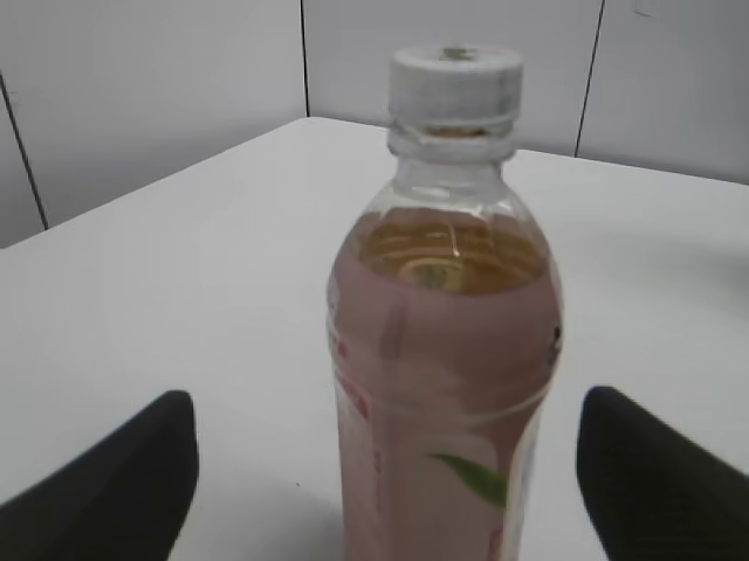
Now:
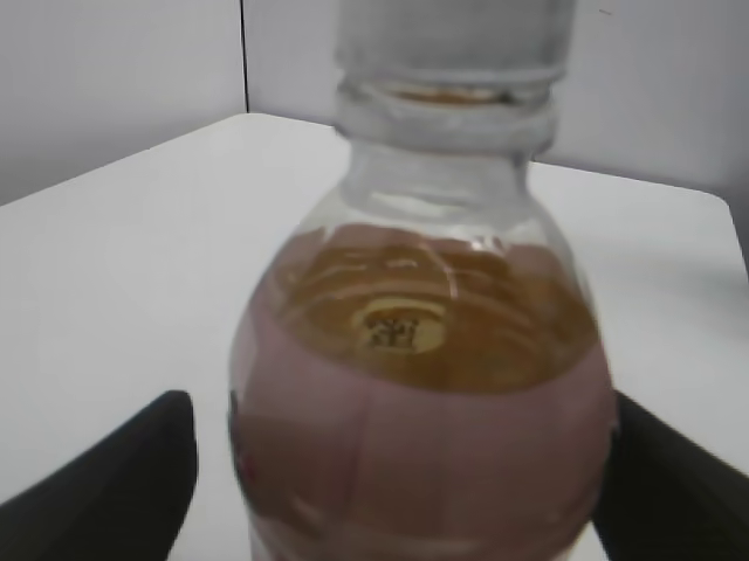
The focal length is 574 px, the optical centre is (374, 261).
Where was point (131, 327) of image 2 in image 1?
[227, 296]
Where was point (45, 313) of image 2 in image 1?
[159, 285]
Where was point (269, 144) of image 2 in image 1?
[331, 144]
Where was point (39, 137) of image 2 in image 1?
[136, 142]
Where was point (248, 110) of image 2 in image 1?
[309, 114]
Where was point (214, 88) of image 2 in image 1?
[281, 94]
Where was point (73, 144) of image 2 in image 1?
[163, 147]
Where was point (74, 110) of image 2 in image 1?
[164, 118]
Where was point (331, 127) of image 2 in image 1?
[386, 128]
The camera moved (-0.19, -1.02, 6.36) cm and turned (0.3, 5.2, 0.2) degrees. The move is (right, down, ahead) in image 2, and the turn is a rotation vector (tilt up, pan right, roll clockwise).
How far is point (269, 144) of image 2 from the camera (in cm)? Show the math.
Match in image 1: (331, 144)
Lens distortion: small
Corrected for the turn = (331, 144) rotated by (-0.3, -5.2, -0.2) degrees = (278, 146)
Shift in x = 278 − 269 = 9 px, too small to triangulate
Estimated depth ≈ 64.1 cm
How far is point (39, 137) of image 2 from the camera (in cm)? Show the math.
Match in image 1: (136, 142)
Lens distortion: small
Corrected for the turn = (136, 142) rotated by (-0.3, -5.2, -0.2) degrees = (72, 141)
Shift in x = 72 − 39 = 33 px
Pixels from centre = 72 − 374 = -302 px
Depth = (focal length × move right − pixels from centre × move ahead) ÷ shift = (574 × (-0.19) − (-302) × 6.36) ÷ 33 = (-109.06 − (-1920.72)) ÷ 33 = 1811.66 ÷ 33 = 54.9 cm
